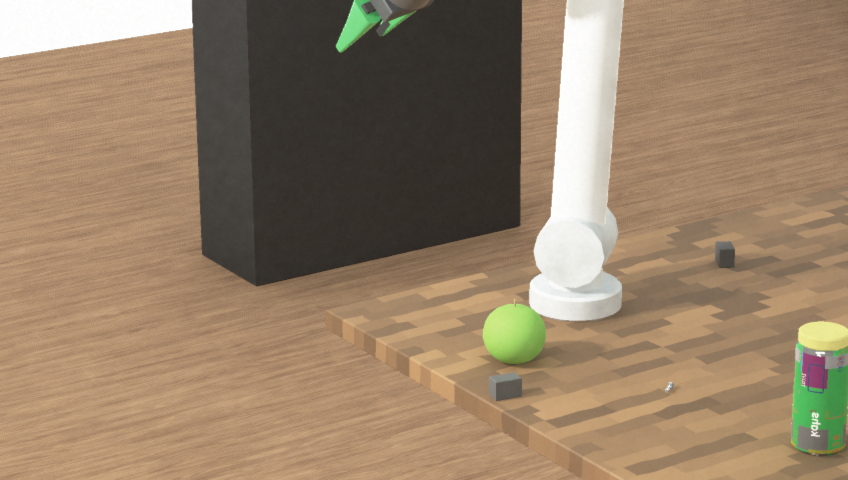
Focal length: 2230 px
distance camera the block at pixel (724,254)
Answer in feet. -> 10.5 feet.
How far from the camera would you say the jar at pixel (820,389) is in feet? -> 8.5 feet.
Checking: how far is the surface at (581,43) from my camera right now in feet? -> 9.6 feet.
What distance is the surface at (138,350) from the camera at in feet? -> 16.0 feet.
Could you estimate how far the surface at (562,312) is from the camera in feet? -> 9.9 feet.
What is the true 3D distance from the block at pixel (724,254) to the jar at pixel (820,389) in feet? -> 2.1 feet.
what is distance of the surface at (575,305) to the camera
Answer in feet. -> 9.9 feet.
